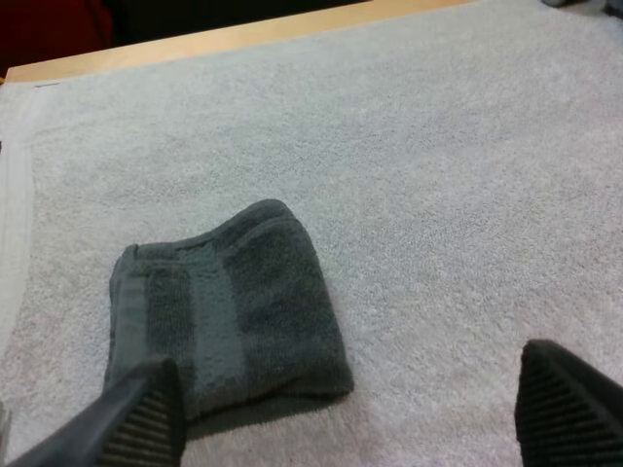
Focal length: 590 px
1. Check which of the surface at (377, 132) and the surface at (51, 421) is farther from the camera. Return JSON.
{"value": "surface at (377, 132)"}
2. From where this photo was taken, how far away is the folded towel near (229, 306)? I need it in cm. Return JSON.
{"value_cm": 37.4}
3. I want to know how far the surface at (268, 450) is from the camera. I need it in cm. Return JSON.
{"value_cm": 32.4}
